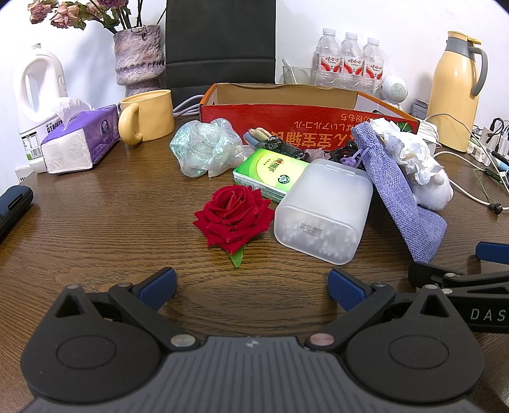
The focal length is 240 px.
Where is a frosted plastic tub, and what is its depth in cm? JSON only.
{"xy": [323, 213], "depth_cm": 15.1}
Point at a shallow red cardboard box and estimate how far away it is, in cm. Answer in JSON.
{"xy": [305, 119], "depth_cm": 27.8}
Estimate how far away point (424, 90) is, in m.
0.532
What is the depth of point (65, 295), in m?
0.068
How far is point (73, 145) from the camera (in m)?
0.264
